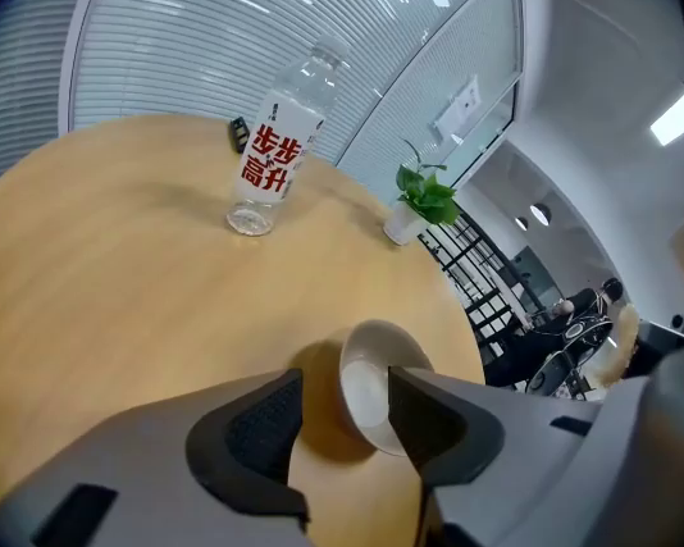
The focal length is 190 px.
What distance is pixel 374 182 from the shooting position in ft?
4.140

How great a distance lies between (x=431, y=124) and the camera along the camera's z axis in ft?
3.433

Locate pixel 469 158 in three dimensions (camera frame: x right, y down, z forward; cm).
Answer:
(153.9, -140.6, 188.0)

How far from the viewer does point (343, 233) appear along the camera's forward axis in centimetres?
36.5

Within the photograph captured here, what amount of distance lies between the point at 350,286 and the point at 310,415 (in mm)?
173

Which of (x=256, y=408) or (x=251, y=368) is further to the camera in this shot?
(x=251, y=368)

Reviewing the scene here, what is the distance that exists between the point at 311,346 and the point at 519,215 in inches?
187.50

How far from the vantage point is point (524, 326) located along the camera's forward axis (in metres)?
1.275

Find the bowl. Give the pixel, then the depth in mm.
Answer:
(370, 384), 152 mm

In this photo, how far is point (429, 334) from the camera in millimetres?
309

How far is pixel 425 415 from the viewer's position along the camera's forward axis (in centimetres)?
6.1

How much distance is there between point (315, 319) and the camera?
20.7cm

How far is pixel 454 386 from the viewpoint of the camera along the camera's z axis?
0.211ft

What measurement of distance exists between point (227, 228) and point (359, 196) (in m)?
0.465

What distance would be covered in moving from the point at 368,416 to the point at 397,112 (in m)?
1.244

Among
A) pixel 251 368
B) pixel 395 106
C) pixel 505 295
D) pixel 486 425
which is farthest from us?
pixel 505 295

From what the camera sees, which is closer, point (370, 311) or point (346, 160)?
point (370, 311)

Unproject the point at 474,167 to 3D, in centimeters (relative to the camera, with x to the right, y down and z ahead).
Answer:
(173.4, -140.4, 204.6)
